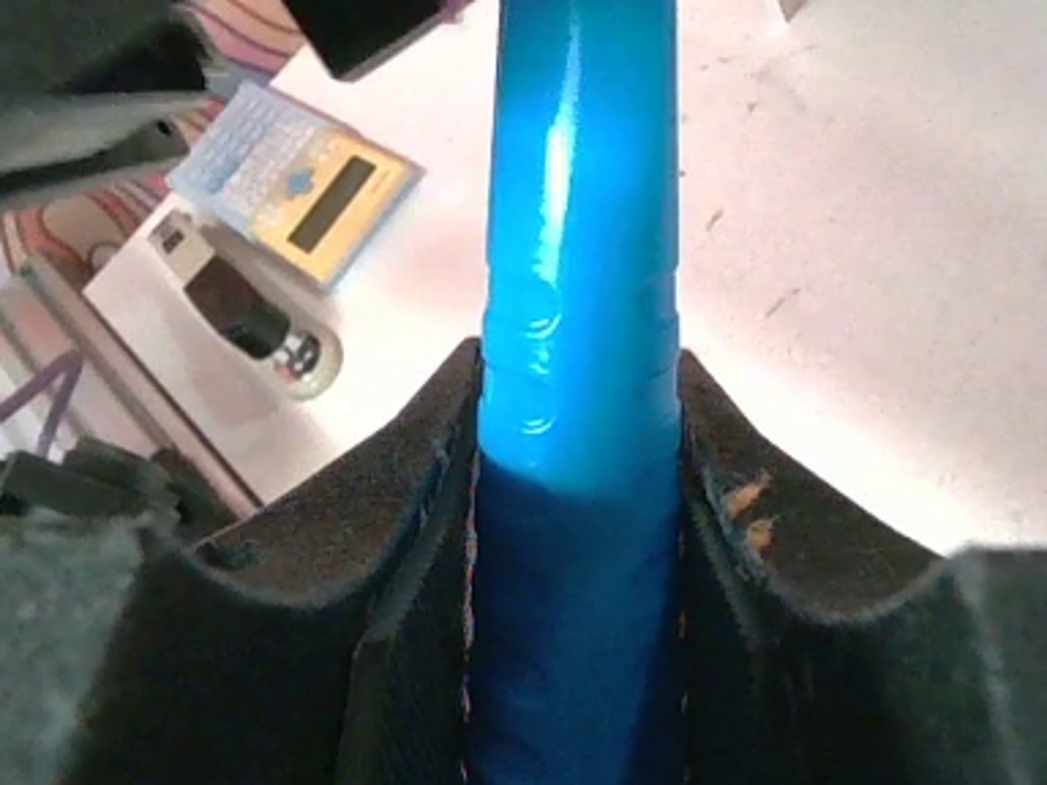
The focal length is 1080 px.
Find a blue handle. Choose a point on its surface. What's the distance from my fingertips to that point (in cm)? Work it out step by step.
Where the fingertips would meet: at (580, 369), depth ≈ 14.9 cm
Blue handle: at (579, 770), depth ≈ 9.8 cm
Forward = object depth - fingertip depth = 9.8 - 14.9 = -5.1 cm
Right of the fingertips ≈ 0.0 cm
Down from the fingertips ≈ 3.1 cm
Distance = √(forward² + right² + down²) = √((-5.1)² + 0.0² + 3.1²) = 6.0 cm
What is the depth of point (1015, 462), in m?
0.392
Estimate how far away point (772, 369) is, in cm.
44.8
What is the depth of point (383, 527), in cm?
8.3
